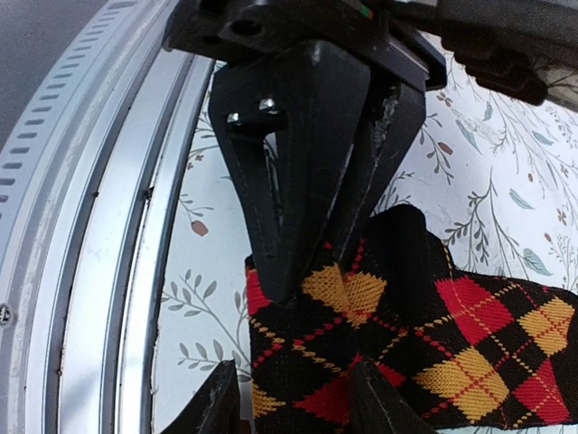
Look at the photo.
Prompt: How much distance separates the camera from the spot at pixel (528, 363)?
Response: I'd estimate 11.2 cm.

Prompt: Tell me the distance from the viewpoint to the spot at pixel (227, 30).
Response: Roughly 6.4 cm from the viewpoint.

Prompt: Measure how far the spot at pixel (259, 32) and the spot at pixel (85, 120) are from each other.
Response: Approximately 14.2 cm.

